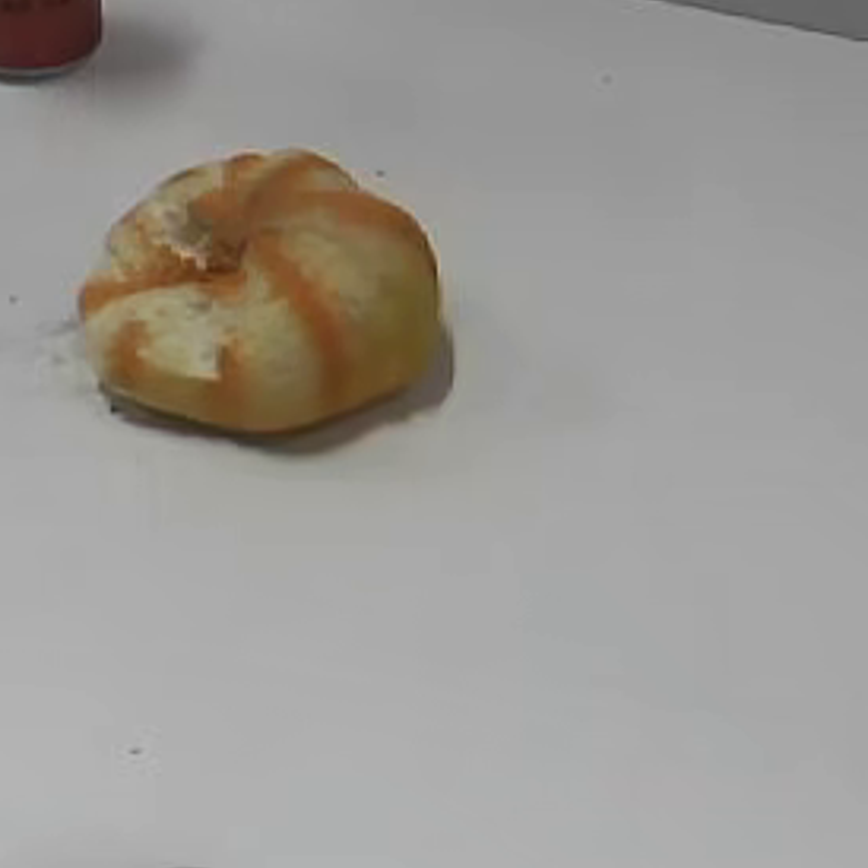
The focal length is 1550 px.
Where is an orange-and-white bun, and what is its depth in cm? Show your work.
Pixel: (261, 289)
Endpoints: (81, 320), (438, 269)
Apparent size = √((438 - 81)² + (320 - 269)²) = 361 px
True size ≈ 10.3 cm
Depth = focal length · true size / apparent size = 1550 · 10.3 / 361 = 44.2 cm
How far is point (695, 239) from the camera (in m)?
0.549
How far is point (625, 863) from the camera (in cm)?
37.6
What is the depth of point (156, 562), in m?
0.428
